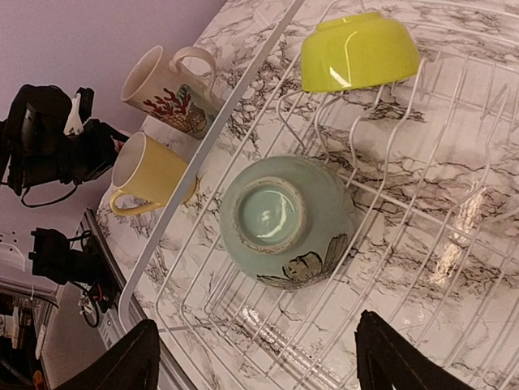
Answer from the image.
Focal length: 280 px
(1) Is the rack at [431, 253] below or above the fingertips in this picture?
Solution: above
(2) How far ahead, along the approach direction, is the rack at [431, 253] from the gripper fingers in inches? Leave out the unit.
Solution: 3.5
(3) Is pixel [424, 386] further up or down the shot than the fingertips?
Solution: down
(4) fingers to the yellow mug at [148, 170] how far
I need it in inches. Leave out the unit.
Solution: 11.7
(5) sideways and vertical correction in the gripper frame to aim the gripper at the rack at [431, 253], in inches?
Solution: 5.8 right, 1.7 down
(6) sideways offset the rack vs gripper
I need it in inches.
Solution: 5.8 right
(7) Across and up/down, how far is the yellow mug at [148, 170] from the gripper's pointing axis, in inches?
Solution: 5.3 left, 1.4 down
